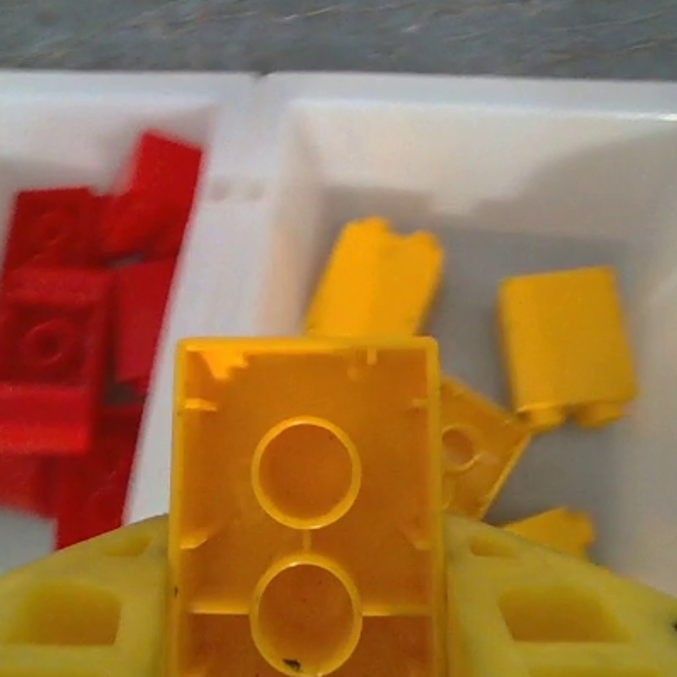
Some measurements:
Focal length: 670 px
Prompt: In a horizontally flipped copy of this image, which side of the yellow lego at (380, 279) would the small curved yellow plastic brick at (485, 439) be on, right or left?
Options: left | right
Response: left

Prompt: If a hook dragged the yellow plastic toy brick at (562, 320) horizontally until it lined up with the picture's centre, would it move left or right?
Options: right | left
Response: left

Prompt: Between the claim that the small curved yellow plastic brick at (485, 439) is further left than the yellow lego at (380, 279) and the claim that the yellow lego at (380, 279) is further left than the small curved yellow plastic brick at (485, 439), which is correct, the second claim or the first claim?
Options: the first claim | the second claim
Response: the second claim

